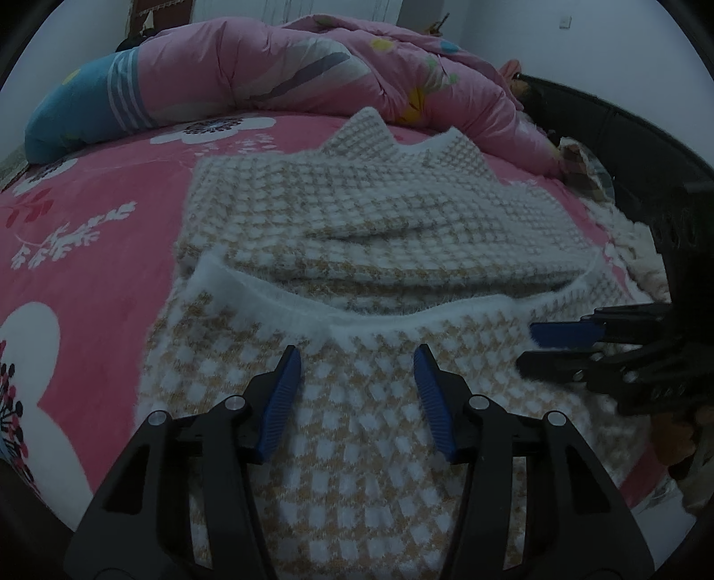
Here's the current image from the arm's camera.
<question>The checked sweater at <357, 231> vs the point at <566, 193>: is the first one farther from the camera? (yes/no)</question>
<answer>No</answer>
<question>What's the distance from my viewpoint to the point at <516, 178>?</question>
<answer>Around 495 millimeters</answer>
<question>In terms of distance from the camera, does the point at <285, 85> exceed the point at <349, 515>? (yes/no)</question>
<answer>Yes</answer>
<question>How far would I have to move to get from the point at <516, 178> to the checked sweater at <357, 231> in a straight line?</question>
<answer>Around 514 millimeters</answer>
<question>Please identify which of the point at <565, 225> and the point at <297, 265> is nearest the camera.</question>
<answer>The point at <297, 265></answer>
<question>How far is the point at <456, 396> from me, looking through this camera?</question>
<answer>Around 82 millimeters</answer>
